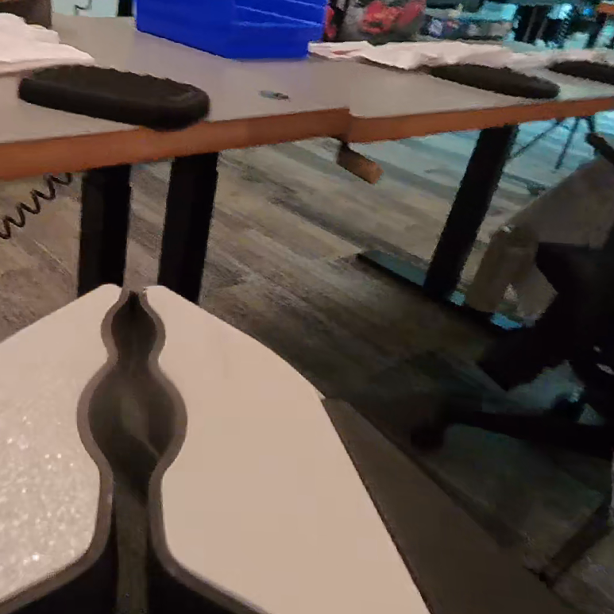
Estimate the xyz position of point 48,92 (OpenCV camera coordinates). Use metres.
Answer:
(-0.245, -0.203, 0.570)

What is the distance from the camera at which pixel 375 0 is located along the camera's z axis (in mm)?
1407

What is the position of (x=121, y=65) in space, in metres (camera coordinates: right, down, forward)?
(-0.249, -0.317, 0.820)

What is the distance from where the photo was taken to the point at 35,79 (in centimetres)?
57.6

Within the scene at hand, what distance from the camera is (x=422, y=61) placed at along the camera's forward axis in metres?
1.184

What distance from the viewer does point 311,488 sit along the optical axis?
8.2cm

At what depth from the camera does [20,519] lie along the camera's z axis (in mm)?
67

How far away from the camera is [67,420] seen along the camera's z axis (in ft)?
0.275

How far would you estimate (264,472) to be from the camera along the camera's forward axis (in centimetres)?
8.3

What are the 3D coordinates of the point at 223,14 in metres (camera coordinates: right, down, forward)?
(-0.141, -0.450, 1.008)

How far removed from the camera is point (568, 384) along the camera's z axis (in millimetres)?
1807

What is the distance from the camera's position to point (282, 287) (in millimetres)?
1978
